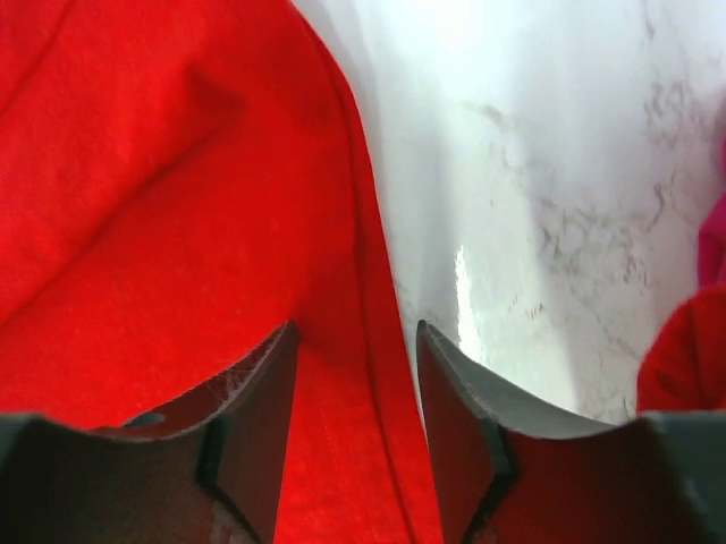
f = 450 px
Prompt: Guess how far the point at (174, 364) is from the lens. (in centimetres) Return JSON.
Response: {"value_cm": 15.6}

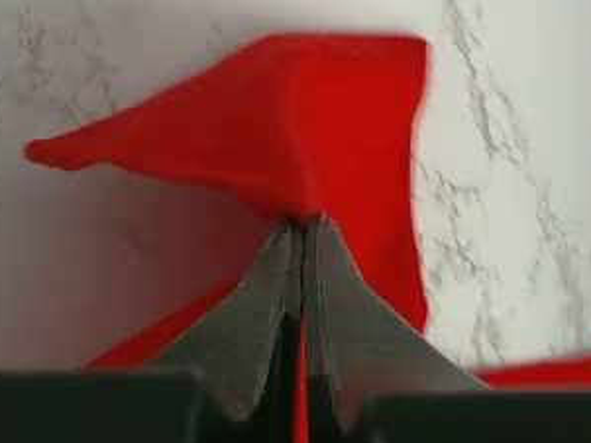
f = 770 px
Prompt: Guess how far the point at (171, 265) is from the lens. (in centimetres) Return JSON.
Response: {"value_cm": 24.8}

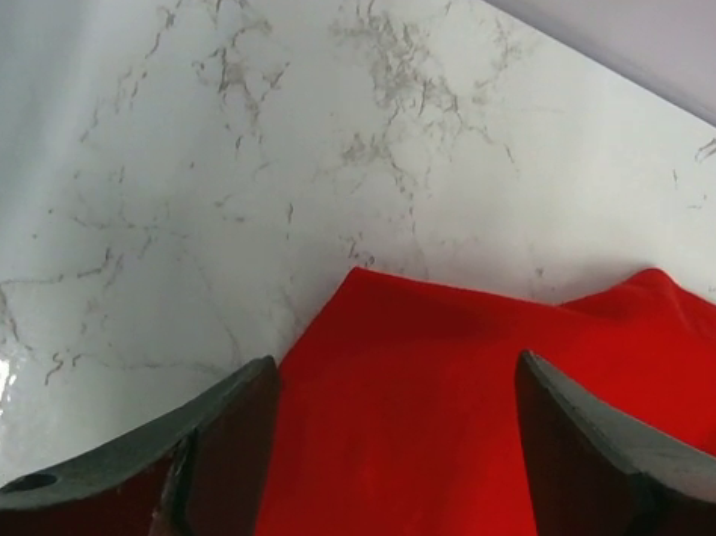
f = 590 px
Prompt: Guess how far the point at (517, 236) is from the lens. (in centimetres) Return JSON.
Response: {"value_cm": 18.1}

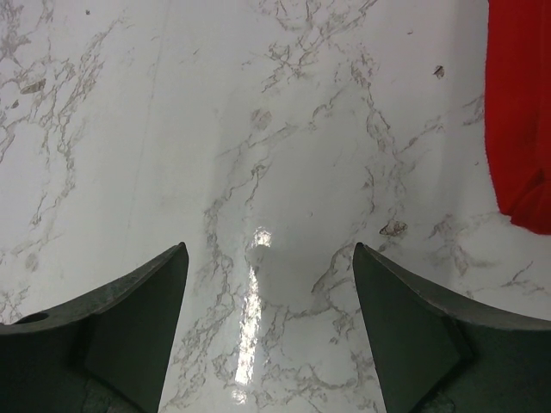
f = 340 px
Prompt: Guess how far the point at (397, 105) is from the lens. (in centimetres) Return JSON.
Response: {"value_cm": 17.3}

